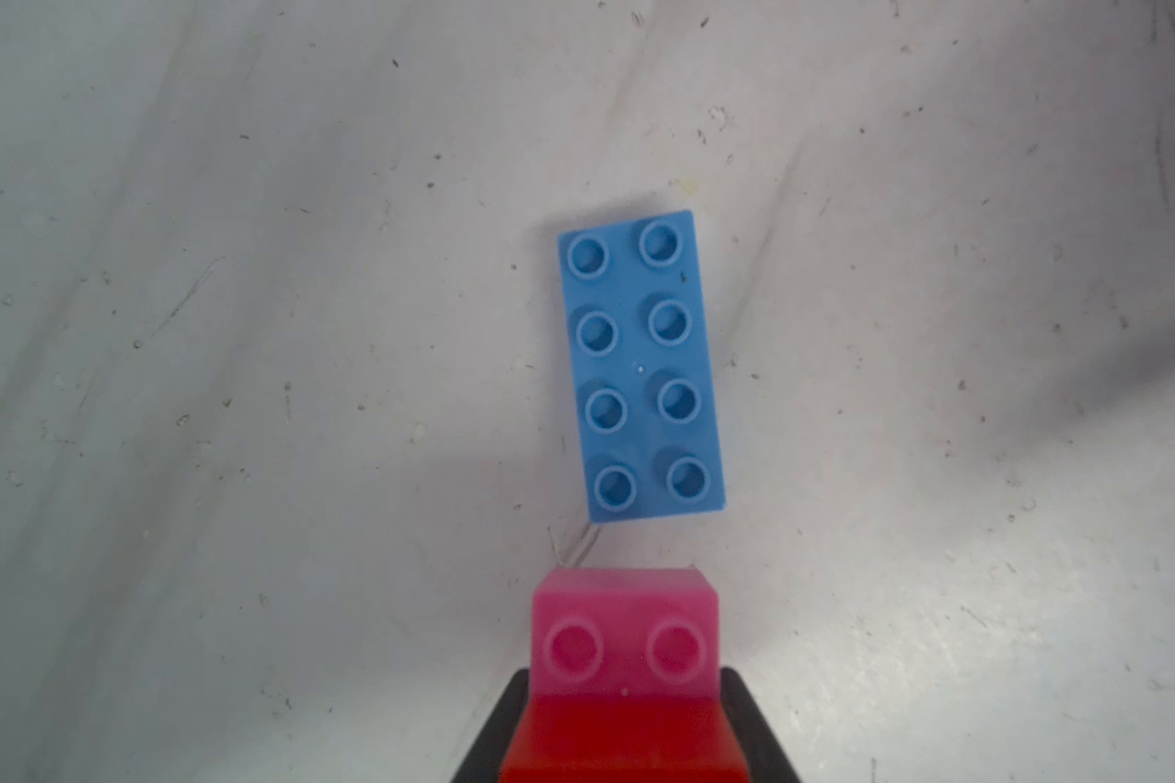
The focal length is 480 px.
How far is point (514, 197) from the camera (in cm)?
13.1
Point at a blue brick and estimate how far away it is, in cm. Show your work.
Location: (628, 267)
Opposite edges: (624, 222), (658, 515)
Size in pixels = sqrt((658 - 624)^2 + (515 - 222)^2) = 295 px
Actual size: about 6.1 cm
Distance from the camera = focal length * actual size / size in pixels = 480 * 6.1 / 295 = 9.9 cm
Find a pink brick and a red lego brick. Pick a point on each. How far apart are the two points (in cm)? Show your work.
Pink brick: pixel (623, 629), depth: about 7.7 cm
Red lego brick: pixel (623, 775), depth: about 6.0 cm
Offset across the image: about 1.0 cm
Depth offset = 7.7 - 6.0 = 1.7 cm
Total distance = sqrt(offset across the image^2 + depth offset^2) = sqrt(1.0^2 + 1.7^2) = 2.0 cm
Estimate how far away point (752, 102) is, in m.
0.123
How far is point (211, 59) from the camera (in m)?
0.142
